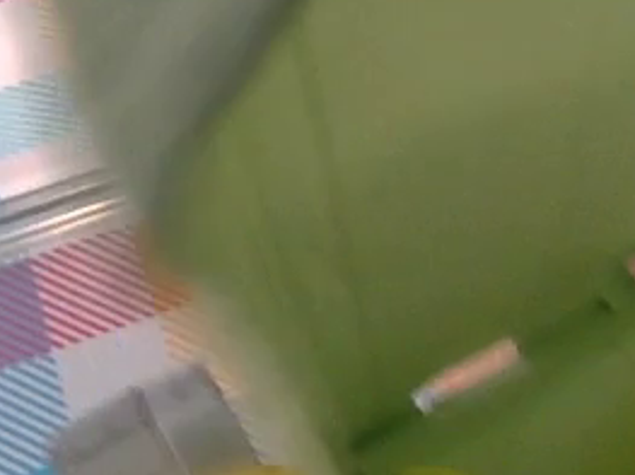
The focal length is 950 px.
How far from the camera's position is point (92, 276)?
808 millimetres

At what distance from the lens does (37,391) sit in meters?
0.77

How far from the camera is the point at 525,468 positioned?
0.14 meters

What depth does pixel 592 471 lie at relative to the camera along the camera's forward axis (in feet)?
0.48

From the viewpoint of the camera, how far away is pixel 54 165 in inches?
30.74

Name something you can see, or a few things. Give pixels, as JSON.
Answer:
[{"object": "small pale strip", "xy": [472, 372]}, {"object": "green paper box", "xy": [590, 59]}]

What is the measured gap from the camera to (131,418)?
12.9cm

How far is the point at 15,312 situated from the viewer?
2.614ft
